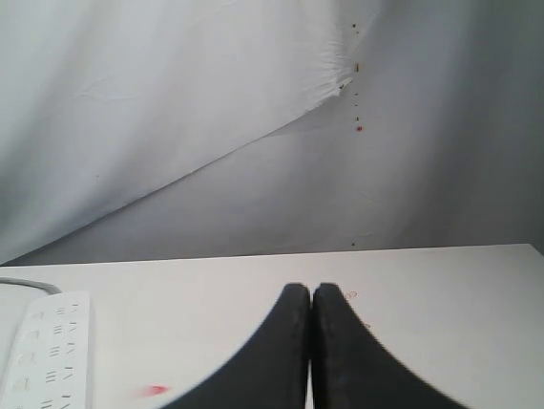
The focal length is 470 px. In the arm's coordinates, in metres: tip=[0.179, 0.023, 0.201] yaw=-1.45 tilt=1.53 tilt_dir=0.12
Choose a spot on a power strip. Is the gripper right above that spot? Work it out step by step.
Power strip: at (48, 368)
Going straight down, the gripper lands: below the picture
Offset right in the picture ~ -0.250 m
Offset up in the picture ~ 0.261 m
Picture right, in the arm's axes = (cos(yaw), sin(yaw)) = (cos(-1.45), sin(-1.45)) = (0.121, -0.993)
Picture up, in the arm's axes = (-sin(yaw), cos(yaw)) = (0.993, 0.121)
Move = offset right * picture right + offset up * picture up = -0.250 * (0.121, -0.993) + 0.261 * (0.993, 0.121) = (0.229, 0.280) m
New position = tip + move = (0.179, 0.023) + (0.229, 0.280) = (0.408, 0.303) m
Length of the move = sqrt(0.229**2 + 0.280**2) = 0.362 m
Lined up (within 0.02 m)? 0.362 >= 0.02, so no
